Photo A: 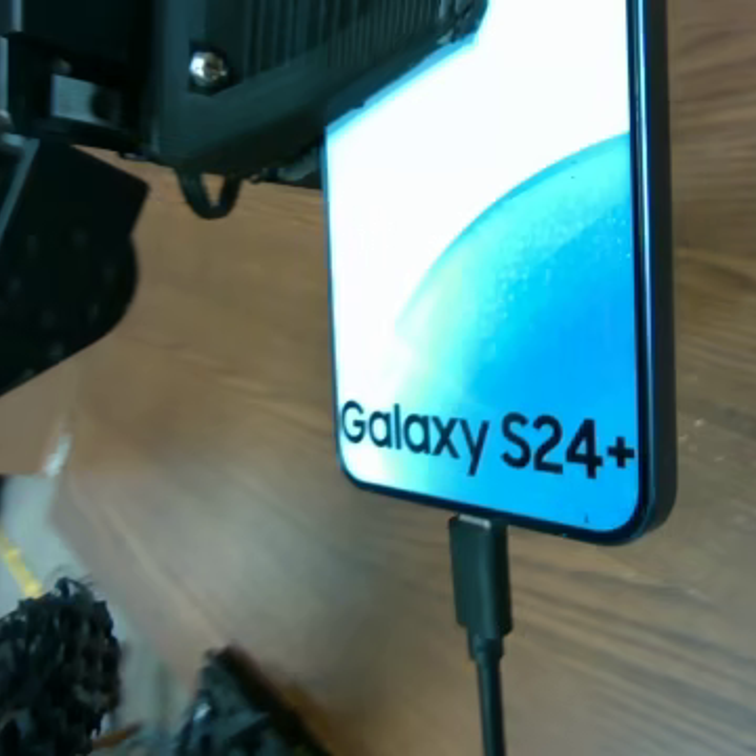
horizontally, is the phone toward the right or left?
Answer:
right
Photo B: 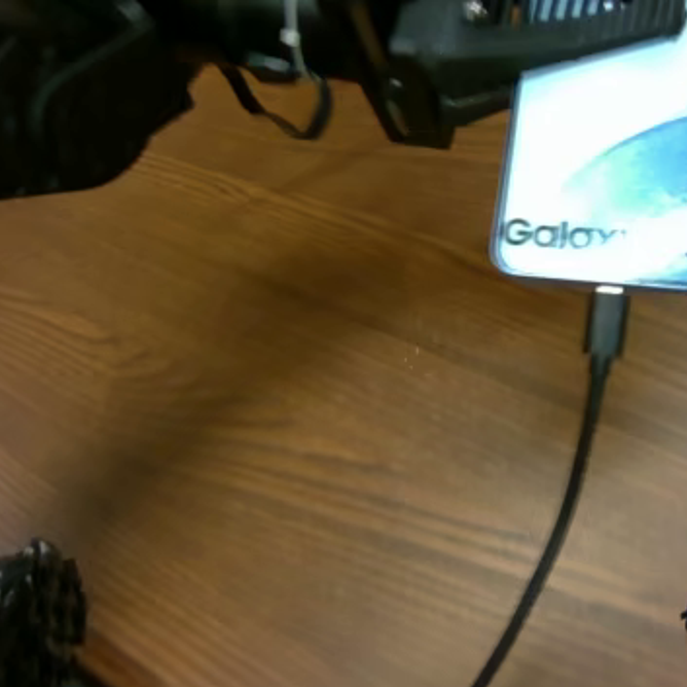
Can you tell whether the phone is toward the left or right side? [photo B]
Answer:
right
